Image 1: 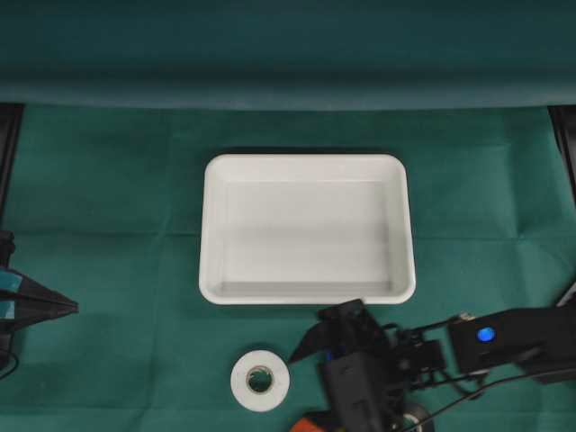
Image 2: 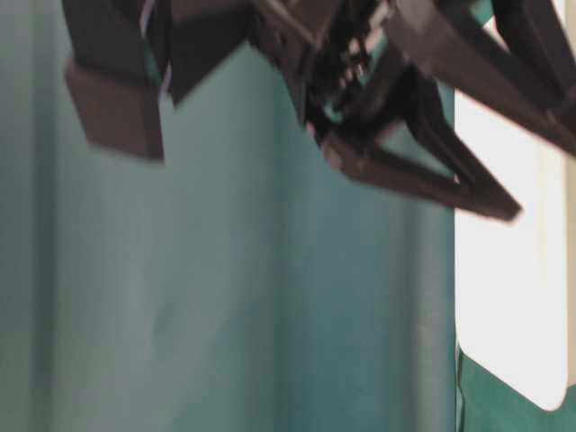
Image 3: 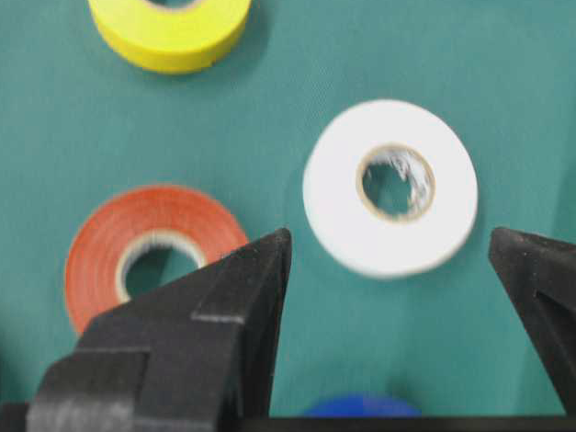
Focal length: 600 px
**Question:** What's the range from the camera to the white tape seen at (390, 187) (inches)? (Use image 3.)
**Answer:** The camera is 11.2 inches from the white tape seen at (390, 187).

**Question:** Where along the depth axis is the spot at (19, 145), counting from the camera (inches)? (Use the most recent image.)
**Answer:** Close to 10.3 inches.

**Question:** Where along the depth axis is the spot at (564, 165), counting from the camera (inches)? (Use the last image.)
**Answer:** It's 11.9 inches away.

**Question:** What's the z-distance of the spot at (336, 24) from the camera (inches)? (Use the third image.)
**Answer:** About 11.9 inches from the camera.

